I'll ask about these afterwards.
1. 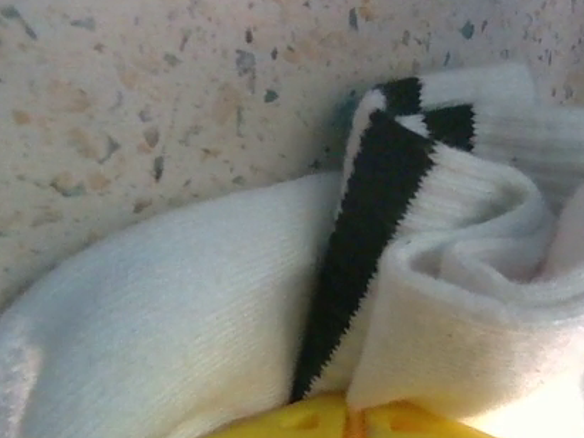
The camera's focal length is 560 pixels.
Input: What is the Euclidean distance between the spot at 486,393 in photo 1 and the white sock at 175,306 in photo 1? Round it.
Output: approximately 4 centimetres
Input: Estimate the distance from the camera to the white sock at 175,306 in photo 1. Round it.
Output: approximately 7 centimetres
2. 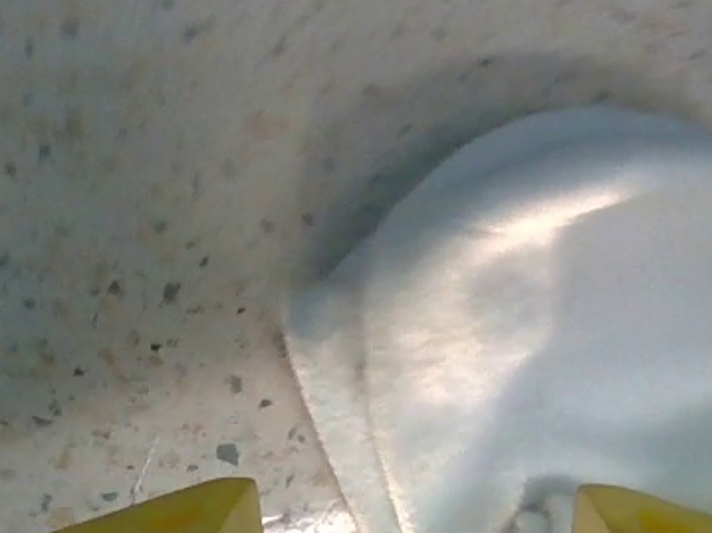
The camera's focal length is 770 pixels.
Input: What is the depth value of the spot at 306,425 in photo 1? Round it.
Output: approximately 8 centimetres
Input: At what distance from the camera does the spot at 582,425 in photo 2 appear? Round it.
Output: approximately 14 centimetres
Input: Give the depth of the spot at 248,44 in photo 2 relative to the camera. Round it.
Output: approximately 12 centimetres
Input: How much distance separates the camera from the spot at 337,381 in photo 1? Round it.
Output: approximately 8 centimetres
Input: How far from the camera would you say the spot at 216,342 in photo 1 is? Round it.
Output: approximately 7 centimetres
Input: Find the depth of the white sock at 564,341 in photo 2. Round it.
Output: approximately 14 centimetres
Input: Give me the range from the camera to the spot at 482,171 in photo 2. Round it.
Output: approximately 12 centimetres
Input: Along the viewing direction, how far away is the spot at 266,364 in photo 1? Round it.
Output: approximately 8 centimetres
